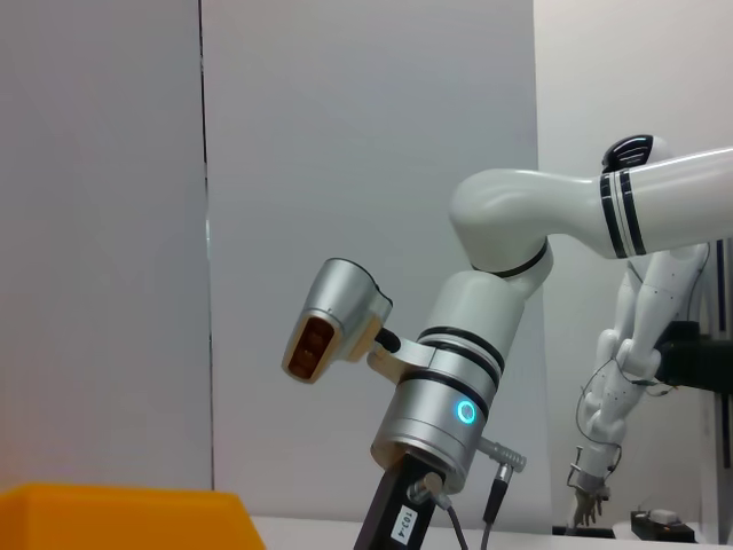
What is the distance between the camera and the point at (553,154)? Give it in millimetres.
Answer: 2607
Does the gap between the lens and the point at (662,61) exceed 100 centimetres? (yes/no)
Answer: Yes
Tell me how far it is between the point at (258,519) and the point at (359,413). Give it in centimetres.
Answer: 17.6
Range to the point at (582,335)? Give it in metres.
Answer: 2.531
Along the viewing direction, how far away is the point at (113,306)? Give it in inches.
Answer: 27.6
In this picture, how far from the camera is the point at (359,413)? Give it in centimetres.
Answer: 82.6
